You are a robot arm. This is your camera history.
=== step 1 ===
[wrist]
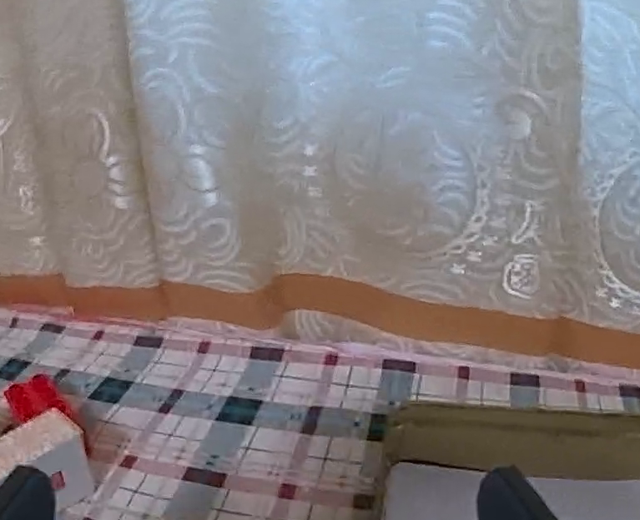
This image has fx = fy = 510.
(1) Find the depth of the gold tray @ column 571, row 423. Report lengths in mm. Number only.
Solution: 213
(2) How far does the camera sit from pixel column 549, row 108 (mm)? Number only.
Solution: 255
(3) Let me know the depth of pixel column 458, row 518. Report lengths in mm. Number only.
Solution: 201
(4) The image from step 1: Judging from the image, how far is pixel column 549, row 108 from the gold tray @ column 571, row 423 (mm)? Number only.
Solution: 165
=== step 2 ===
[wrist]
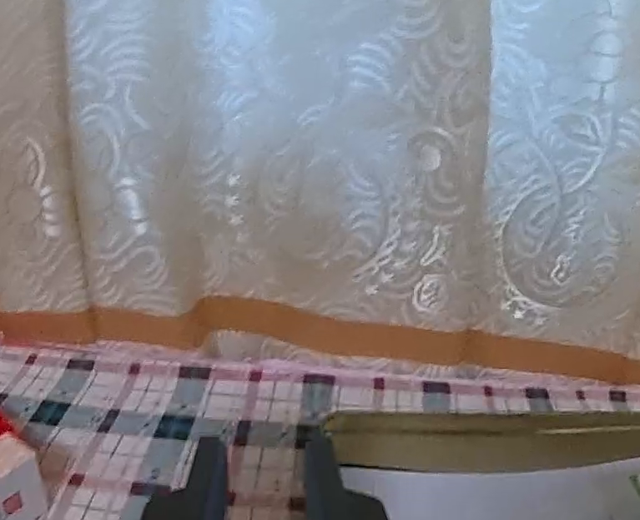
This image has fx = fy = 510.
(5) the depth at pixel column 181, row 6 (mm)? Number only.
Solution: 287
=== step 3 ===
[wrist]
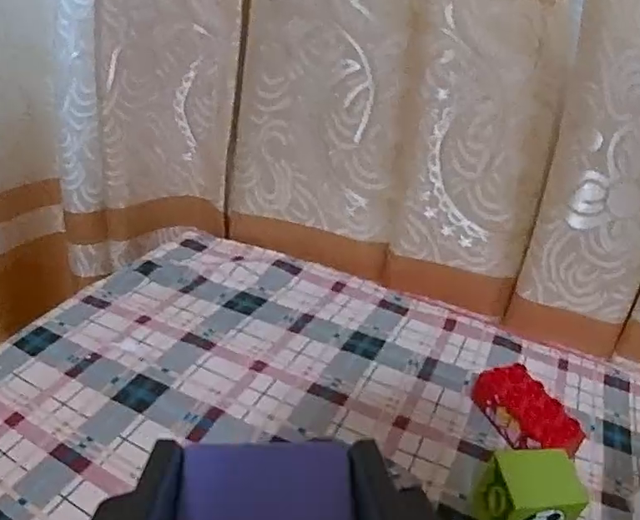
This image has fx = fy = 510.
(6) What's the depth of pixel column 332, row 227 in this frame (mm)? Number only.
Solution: 381
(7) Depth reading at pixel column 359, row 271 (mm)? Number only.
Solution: 382
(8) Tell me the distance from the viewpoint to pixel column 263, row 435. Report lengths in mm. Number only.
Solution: 230
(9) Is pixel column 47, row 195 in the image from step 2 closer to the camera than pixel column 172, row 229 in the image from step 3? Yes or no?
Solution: yes
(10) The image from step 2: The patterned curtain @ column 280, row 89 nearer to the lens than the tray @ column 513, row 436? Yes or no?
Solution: no
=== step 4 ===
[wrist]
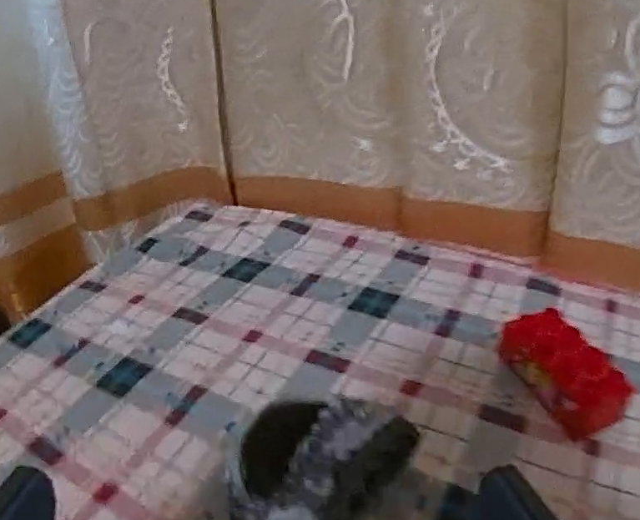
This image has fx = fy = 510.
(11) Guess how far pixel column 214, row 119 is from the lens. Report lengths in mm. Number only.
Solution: 363
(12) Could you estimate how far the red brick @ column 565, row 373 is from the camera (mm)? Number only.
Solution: 193
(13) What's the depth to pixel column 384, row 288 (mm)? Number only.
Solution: 285
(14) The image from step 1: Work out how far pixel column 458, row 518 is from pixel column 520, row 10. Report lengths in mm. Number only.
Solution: 252
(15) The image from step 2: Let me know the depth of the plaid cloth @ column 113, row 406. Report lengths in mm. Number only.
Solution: 299
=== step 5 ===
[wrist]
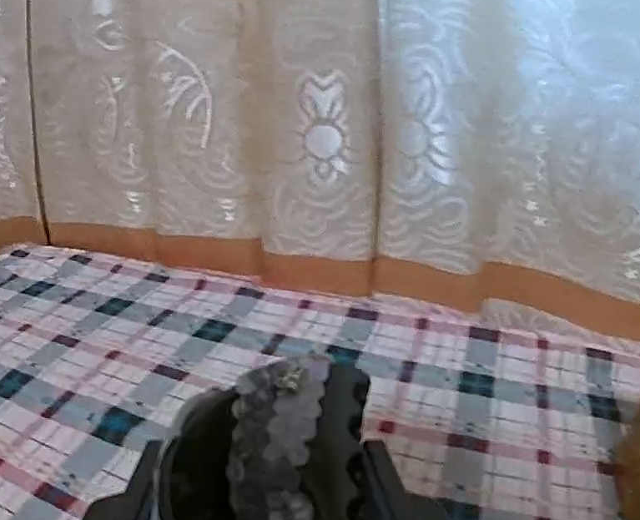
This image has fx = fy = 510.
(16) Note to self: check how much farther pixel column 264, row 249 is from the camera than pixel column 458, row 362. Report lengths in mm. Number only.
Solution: 85
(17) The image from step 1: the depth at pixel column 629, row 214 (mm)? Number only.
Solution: 285
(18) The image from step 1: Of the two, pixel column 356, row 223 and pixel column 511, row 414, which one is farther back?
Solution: pixel column 356, row 223
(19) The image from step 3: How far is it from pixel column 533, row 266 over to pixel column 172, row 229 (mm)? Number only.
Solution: 288
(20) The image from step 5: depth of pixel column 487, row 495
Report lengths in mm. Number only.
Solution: 206
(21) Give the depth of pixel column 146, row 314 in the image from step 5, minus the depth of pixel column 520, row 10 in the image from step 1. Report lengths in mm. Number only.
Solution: 109
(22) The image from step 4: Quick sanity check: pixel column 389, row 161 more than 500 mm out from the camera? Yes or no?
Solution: no
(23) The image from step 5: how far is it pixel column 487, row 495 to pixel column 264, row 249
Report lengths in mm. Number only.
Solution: 251
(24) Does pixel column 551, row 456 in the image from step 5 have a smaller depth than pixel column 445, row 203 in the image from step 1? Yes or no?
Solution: yes
